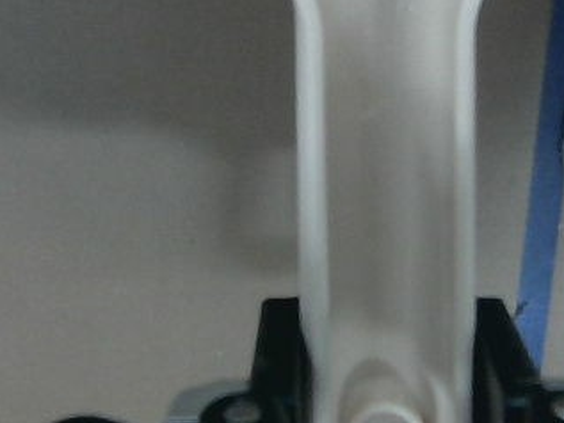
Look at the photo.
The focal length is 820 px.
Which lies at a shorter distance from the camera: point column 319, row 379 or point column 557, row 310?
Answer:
Point column 319, row 379, I think.
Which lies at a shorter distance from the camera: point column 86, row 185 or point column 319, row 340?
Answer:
Point column 319, row 340, I think.
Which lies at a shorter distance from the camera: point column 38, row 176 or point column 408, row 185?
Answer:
Point column 408, row 185, I think.
